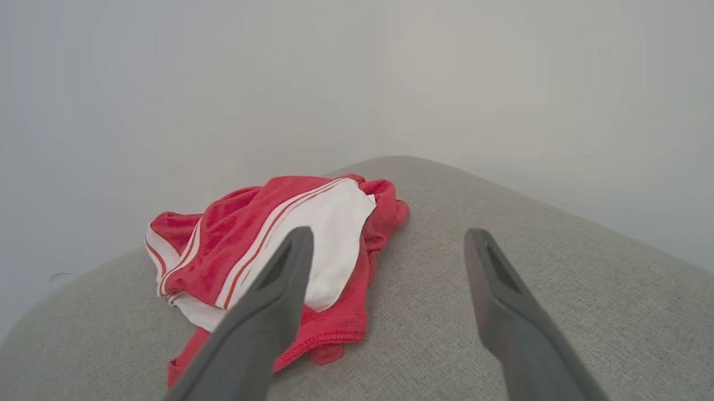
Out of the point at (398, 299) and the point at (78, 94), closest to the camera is the point at (398, 299).
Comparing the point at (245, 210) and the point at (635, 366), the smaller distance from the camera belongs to the point at (635, 366).
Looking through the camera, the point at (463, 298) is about 11.4 in away.
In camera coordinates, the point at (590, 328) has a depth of 10.0 in.
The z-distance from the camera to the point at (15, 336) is 13.6 in.
